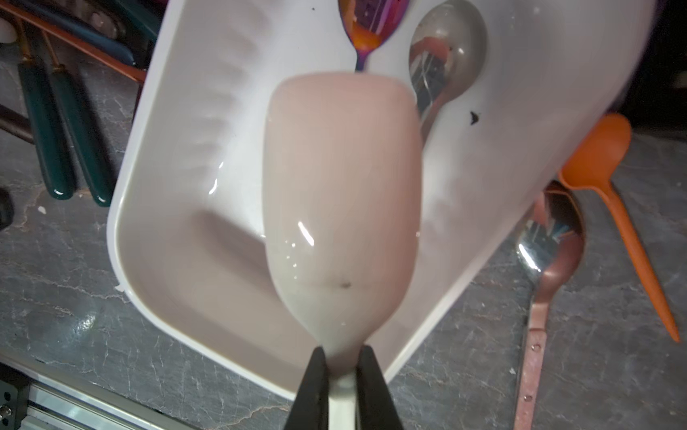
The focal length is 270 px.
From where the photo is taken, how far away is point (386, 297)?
3.21 inches

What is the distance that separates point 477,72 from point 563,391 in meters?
0.242

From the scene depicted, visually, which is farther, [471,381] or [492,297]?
[471,381]

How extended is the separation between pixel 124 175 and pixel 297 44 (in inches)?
4.48

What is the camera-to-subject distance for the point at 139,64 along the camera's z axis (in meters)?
0.162

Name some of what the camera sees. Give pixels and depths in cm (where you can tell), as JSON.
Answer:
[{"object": "storage box", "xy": [177, 223], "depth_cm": 16.6}, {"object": "white spoon", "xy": [343, 190]}]

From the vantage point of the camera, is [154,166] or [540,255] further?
[540,255]

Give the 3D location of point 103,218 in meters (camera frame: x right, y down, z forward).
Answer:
(-0.185, 0.003, 0.209)

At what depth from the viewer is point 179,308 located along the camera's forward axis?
0.160 metres

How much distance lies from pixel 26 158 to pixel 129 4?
143 millimetres

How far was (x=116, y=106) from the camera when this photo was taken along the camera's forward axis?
18.4cm

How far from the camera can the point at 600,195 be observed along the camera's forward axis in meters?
0.173

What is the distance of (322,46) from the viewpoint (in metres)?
0.161

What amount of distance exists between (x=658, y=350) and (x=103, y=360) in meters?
0.460

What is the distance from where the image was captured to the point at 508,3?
14.1cm

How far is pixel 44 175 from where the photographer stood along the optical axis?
0.189 meters

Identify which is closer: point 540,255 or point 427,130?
point 427,130

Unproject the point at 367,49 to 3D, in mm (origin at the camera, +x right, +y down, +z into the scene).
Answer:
(14, -89, 156)
